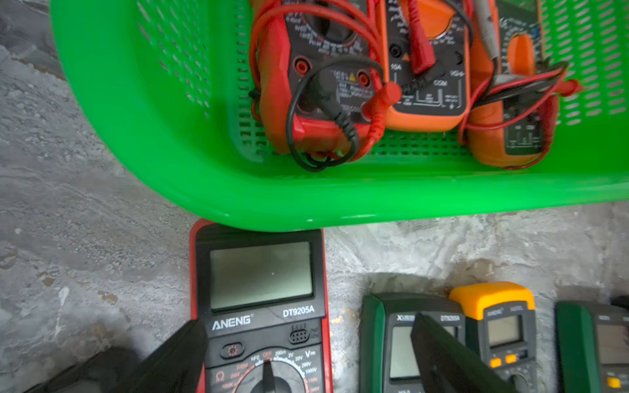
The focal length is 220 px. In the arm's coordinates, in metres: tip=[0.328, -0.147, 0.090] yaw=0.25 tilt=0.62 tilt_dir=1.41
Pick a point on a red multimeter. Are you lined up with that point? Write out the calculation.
Red multimeter: pixel (262, 306)
Going straight down, the gripper lands at: (289, 294)
Offset right in the picture ~ -0.016 m
Offset up in the picture ~ -0.005 m
Picture right, in the arm's axes = (cos(yaw), sin(yaw)) = (cos(0.25), sin(0.25)) = (0.969, 0.247)
Picture up, in the arm's axes = (-sin(yaw), cos(yaw)) = (-0.247, 0.969)
Move = offset right * picture right + offset up * picture up = -0.016 * (0.969, 0.247) + (-0.005) * (-0.247, 0.969) = (-0.014, -0.009) m
New position = tip + move = (0.328, -0.147) + (-0.014, -0.009) = (0.314, -0.156) m
Length of the move = sqrt((-0.014)**2 + (-0.009)**2) = 0.017 m
Lined up (within 0.02 m)? 0.017 < 0.02, so yes
